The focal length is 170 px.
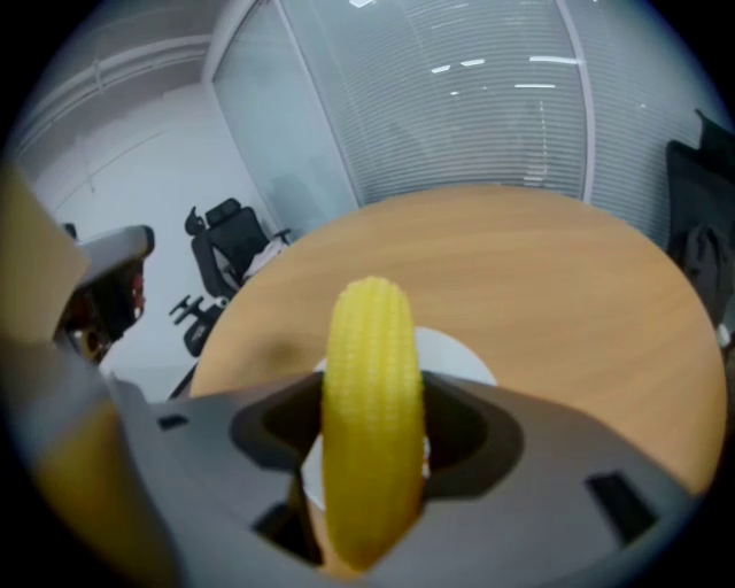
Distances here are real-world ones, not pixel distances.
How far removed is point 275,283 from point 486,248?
0.424 metres

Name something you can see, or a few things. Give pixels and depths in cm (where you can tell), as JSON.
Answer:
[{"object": "small white plate", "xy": [459, 350]}, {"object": "yellow corn cob", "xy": [369, 414], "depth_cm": 6.6}]

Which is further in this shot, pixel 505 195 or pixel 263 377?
pixel 505 195

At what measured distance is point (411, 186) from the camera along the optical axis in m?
0.735

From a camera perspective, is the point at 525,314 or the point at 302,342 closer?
the point at 525,314

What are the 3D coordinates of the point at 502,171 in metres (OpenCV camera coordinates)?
(0.491, -0.446, 0.484)

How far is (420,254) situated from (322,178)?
1.021m

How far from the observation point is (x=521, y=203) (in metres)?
0.331

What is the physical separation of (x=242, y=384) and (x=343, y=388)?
19.0cm

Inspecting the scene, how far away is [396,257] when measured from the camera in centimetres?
28.8

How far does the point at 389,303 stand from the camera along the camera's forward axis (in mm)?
97

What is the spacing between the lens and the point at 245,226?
1.494 metres

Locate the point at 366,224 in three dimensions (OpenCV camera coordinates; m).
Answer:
(-0.015, -0.194, 0.494)

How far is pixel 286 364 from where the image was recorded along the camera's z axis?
17.8 centimetres

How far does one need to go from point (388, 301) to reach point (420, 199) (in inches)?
23.33

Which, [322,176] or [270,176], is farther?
[270,176]

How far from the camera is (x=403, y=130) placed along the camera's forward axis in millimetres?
563

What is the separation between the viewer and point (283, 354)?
0.633ft
